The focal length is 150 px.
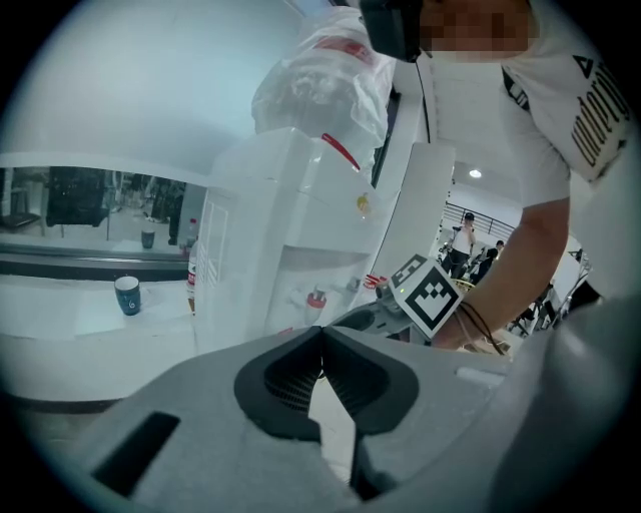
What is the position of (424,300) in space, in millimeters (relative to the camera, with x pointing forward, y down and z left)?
(138, 49, -109)

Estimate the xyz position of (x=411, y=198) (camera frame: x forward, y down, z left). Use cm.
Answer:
(119.6, -49.6, -81.1)

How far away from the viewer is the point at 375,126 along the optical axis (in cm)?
23.7

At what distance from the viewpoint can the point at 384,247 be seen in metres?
1.340

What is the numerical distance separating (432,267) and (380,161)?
1.601 m

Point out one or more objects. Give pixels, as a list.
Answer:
- blue cup [126,296]

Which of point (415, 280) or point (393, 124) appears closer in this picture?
point (415, 280)

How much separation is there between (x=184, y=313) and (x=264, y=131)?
54.2 cm

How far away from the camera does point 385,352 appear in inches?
2.48

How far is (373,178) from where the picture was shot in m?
1.375

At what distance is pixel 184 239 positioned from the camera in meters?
0.623

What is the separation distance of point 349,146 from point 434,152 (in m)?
1.484

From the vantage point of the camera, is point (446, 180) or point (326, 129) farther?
point (446, 180)

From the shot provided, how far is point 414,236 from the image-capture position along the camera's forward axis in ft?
3.872

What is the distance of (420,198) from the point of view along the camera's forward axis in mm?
1147

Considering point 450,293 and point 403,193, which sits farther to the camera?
point 403,193

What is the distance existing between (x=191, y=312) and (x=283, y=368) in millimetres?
519

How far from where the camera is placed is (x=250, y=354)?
0.062 m
